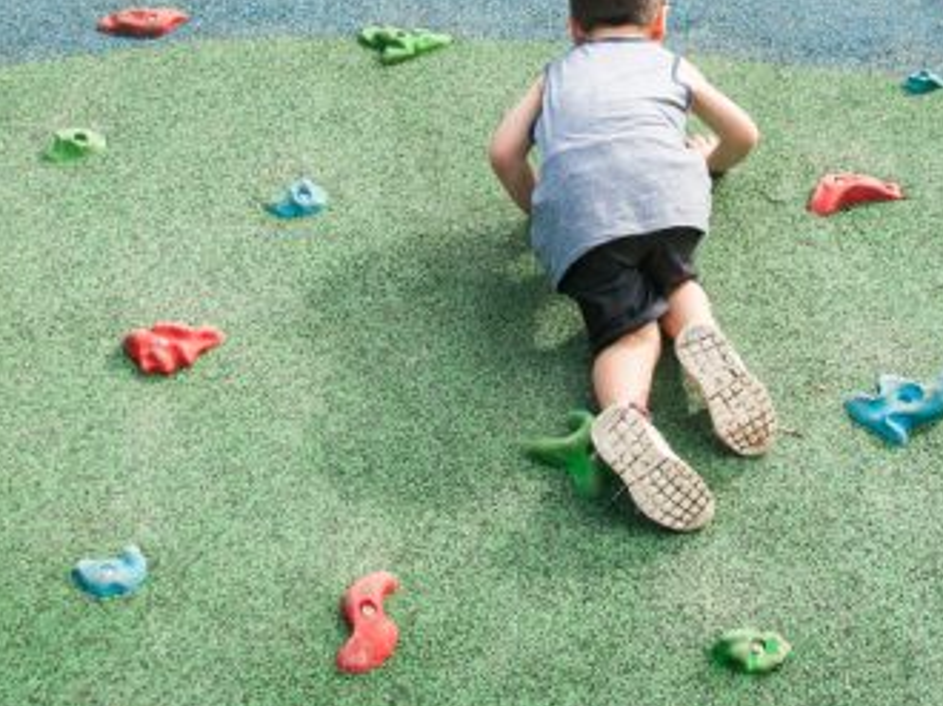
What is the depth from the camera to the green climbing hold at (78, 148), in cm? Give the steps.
Edges: (42, 151), (106, 140)
True size across the line of sight ≈ 16.4 cm
Apparent size = √((106 - 42)² + (151 - 140)²) = 65 px
Focal length ≈ 1450 px
Depth = focal length · true size / apparent size = 1450 · 16.4 / 65 = 365.8 cm
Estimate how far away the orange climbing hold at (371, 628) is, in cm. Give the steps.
Edges: (374, 572), (364, 673)
True size across the line of sight ≈ 16.7 cm
Apparent size = √((374 - 364)² + (673 - 572)²) = 101 px
Depth = focal length · true size / apparent size = 1450 · 16.7 / 101 = 239.8 cm
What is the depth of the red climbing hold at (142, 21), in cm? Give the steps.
Edges: (97, 22), (187, 22)
True size across the line of sight ≈ 26.8 cm
Apparent size = 187 - 97 = 90 px
Depth = focal length · true size / apparent size = 1450 · 26.8 / 90 = 431.8 cm
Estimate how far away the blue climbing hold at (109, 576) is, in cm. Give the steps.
Edges: (73, 582), (148, 561)
True size across the line of sight ≈ 12.9 cm
Apparent size = √((148 - 73)² + (582 - 561)²) = 78 px
Depth = focal length · true size / apparent size = 1450 · 12.9 / 78 = 239.8 cm
